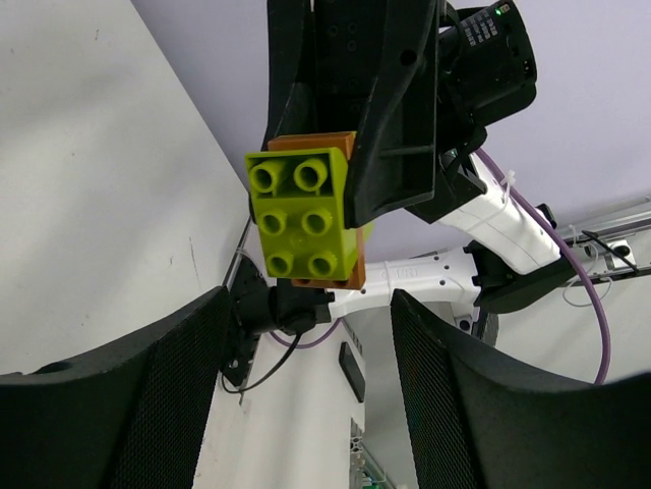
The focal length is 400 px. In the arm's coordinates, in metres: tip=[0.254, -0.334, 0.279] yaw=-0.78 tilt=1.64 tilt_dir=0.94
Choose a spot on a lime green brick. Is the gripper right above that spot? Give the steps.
Lime green brick: at (297, 185)
Where the gripper would land: (308, 294)
Gap right in the image ≈ -0.035 m
Gap up in the image ≈ 0.016 m
Image right, in the arm's axes = (cos(yaw), sin(yaw)) = (cos(-0.78), sin(-0.78)) = (0.711, -0.703)
Image up, in the arm's axes = (-sin(yaw), cos(yaw)) = (0.703, 0.711)
Move = gap right * image right + gap up * image up = -0.035 * (0.711, -0.703) + 0.016 * (0.703, 0.711) = (-0.014, 0.036) m
Target = tip + move = (0.254, -0.334) + (-0.014, 0.036) = (0.240, -0.298) m
Distance to move = sqrt((-0.014)^2 + 0.036^2) = 0.039 m
Lined up (within 0.02 m)? 0.039 >= 0.02, so no
